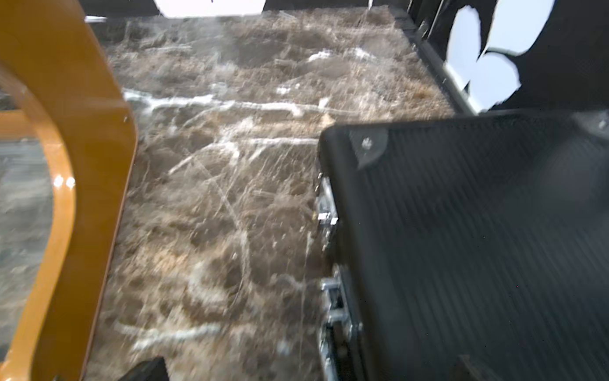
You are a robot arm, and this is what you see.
Does the black case at x=525, y=252 fall at a range of less than 30 cm from the camera? True or false? -> True.
Next: point x=38, y=290 or point x=139, y=267, which is closer to the camera? -> Point x=38, y=290.
Measured from the camera, is point x=359, y=24 farther than point x=94, y=346? True or false? -> True.
